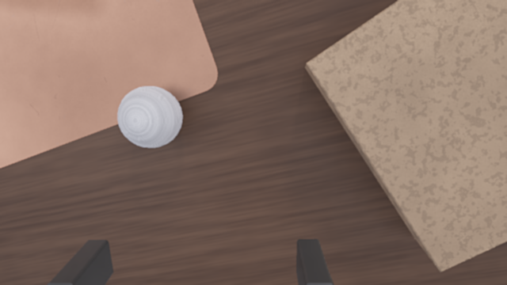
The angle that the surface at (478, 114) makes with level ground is 0°.
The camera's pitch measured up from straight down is 13°.
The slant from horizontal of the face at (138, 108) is 22°.
